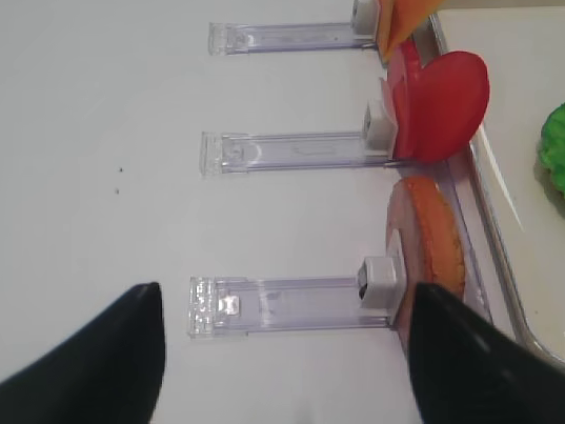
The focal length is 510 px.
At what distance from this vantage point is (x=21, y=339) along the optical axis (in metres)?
0.325

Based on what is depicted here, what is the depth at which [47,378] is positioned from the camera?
0.261 feet

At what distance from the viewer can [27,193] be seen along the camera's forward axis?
0.386 meters

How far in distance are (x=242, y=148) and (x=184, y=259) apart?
103mm

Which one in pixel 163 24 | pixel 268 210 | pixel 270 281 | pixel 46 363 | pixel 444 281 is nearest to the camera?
pixel 46 363

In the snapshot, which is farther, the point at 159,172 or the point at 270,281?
the point at 159,172

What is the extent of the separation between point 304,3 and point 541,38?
0.222 meters

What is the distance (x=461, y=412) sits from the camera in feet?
0.302

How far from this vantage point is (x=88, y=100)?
1.437 ft

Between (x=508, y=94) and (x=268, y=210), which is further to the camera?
(x=508, y=94)

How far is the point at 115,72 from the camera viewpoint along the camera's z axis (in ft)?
1.500

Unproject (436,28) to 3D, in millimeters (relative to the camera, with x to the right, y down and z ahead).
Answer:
(138, -164, 457)

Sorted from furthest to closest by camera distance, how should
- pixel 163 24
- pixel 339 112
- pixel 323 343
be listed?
pixel 163 24, pixel 339 112, pixel 323 343

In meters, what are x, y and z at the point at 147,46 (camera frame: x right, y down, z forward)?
(-0.126, -0.154, 0.475)

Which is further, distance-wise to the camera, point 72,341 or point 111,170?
point 111,170

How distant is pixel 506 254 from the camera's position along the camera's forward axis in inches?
13.50

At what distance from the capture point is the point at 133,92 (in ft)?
1.451

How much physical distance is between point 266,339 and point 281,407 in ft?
0.131

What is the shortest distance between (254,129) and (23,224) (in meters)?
0.183

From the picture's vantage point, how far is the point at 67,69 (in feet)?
1.508

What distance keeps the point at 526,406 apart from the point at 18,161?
413mm

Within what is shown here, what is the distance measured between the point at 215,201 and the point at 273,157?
0.059 m

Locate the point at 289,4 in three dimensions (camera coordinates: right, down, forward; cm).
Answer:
(0.7, -20.6, 50.4)
